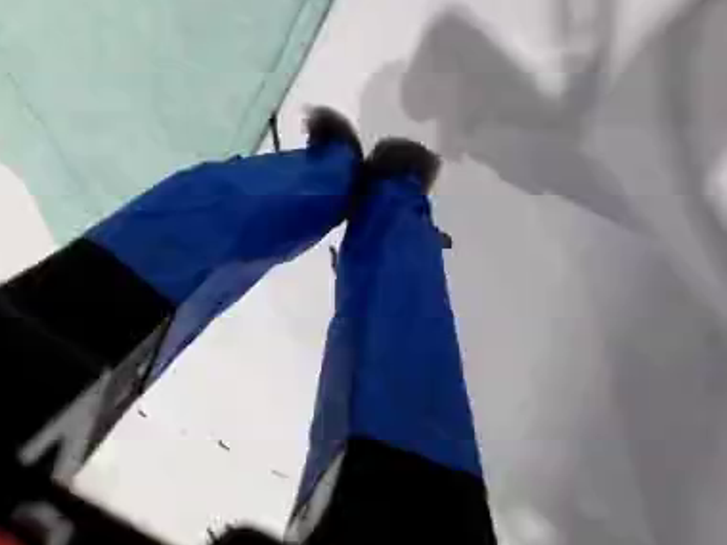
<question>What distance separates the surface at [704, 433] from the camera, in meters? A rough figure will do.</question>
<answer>About 0.15 m.</answer>
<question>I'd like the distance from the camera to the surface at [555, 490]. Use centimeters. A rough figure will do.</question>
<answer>About 18 cm.</answer>
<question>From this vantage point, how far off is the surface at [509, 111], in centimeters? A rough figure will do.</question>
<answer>About 15 cm.</answer>
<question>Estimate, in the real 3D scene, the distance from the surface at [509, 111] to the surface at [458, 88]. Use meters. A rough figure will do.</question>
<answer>About 0.01 m.</answer>
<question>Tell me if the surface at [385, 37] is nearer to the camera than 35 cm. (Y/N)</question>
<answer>Y.</answer>
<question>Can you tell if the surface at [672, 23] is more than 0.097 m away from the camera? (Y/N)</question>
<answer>Y.</answer>
